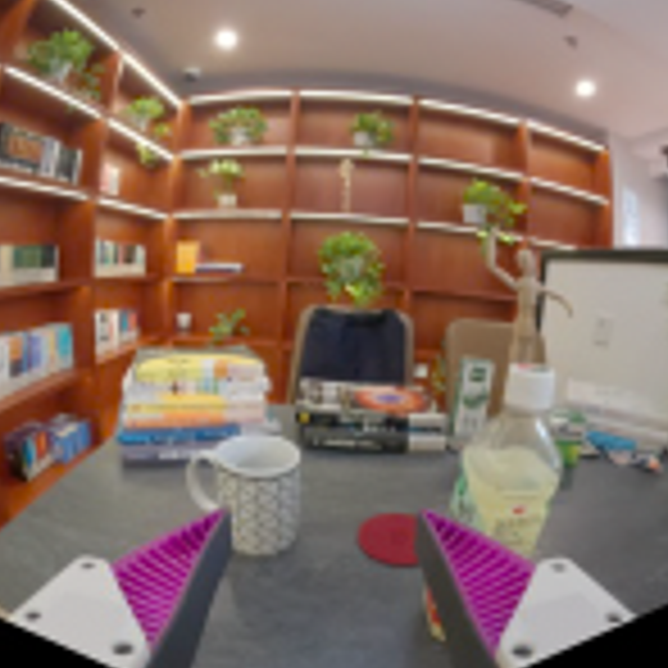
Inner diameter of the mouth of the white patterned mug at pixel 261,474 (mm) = 74
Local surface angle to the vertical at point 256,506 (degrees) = 1
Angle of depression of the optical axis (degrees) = 9
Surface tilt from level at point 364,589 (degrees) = 0
